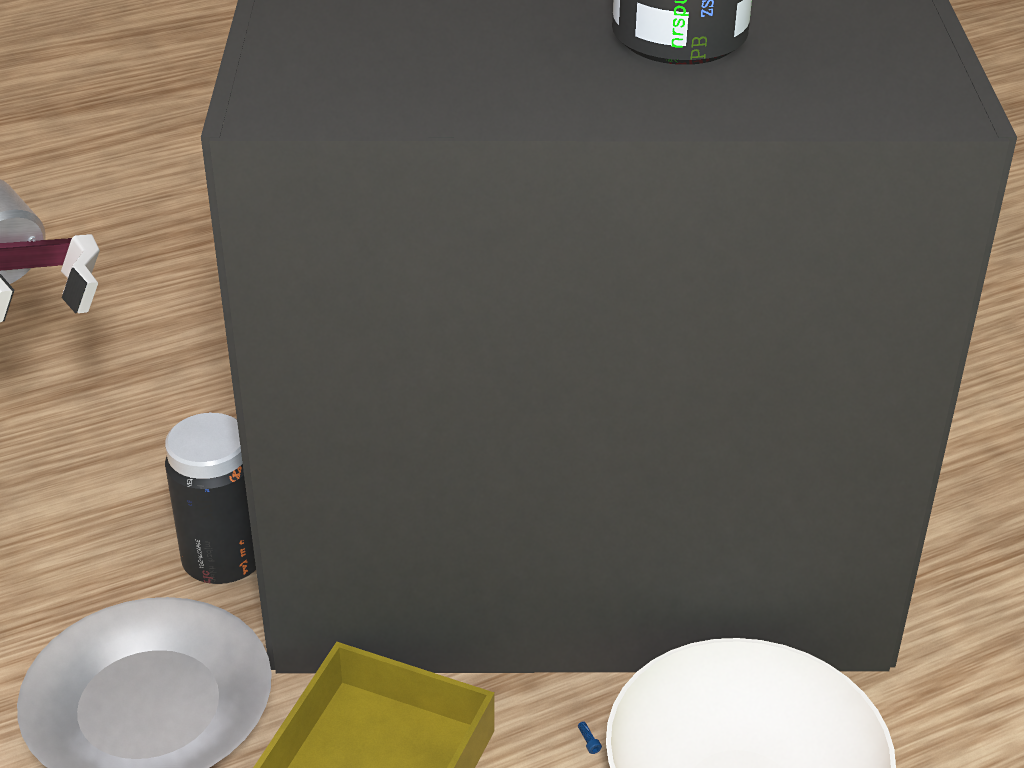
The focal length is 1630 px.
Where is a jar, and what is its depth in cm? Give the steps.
Pixel: (210, 498)
Edges: (197, 414), (219, 583)
Size in pixels = sqrt((219 - 197)**2 + (583 - 414)**2) = 170 px
Actual size ~ 12.3 cm
Distance = focal length * actual size / size in pixels = 1630 * 12.3 / 170 = 117.9 cm
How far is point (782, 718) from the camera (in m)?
1.048
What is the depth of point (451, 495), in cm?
99.3
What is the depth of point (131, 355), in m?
1.363
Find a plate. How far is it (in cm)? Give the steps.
Pixel: (145, 688)
Edges: (22, 682), (270, 682)
Size in pixels = 270 - 22 = 248 px
Actual size ~ 16.1 cm
Distance = focal length * actual size / size in pixels = 1630 * 16.1 / 248 = 105.8 cm
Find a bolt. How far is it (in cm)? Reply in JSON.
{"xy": [589, 738], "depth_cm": 104.3}
